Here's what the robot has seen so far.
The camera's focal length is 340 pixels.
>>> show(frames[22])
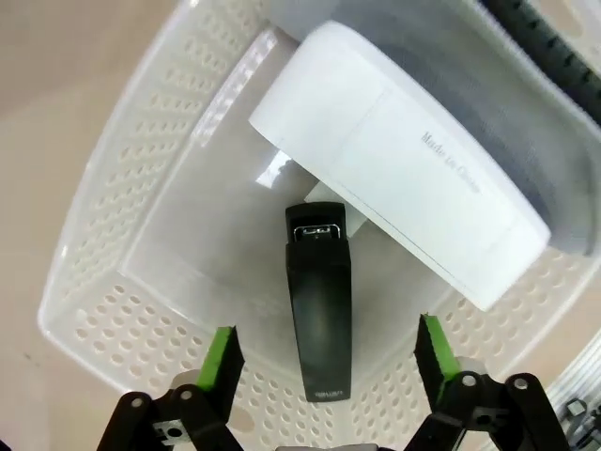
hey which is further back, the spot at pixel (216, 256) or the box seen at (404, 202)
the spot at pixel (216, 256)
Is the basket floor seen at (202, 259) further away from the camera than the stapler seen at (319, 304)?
yes
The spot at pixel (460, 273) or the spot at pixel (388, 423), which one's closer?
the spot at pixel (460, 273)
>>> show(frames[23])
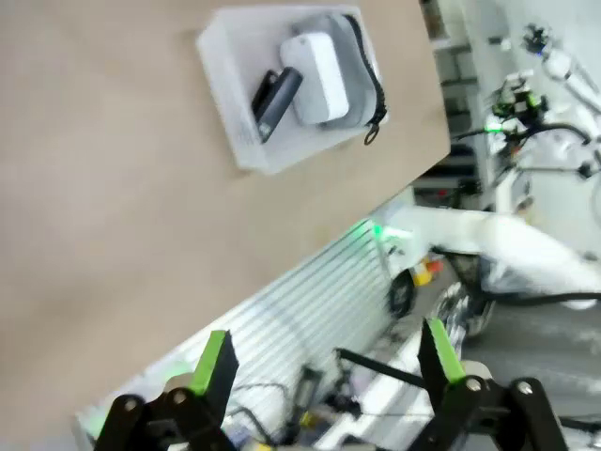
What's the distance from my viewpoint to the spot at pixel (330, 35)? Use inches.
17.9 inches
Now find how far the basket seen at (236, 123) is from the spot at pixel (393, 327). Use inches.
35.8 inches
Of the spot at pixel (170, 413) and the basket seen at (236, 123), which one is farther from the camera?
the basket seen at (236, 123)
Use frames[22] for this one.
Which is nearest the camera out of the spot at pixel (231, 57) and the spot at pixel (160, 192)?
the spot at pixel (231, 57)
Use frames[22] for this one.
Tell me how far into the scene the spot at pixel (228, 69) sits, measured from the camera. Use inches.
6.3 inches
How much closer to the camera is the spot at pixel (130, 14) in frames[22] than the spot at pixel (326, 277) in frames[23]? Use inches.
27.2 inches
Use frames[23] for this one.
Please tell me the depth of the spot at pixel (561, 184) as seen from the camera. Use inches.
110.4 inches
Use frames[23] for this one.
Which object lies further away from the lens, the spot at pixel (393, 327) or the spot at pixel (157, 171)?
the spot at pixel (393, 327)
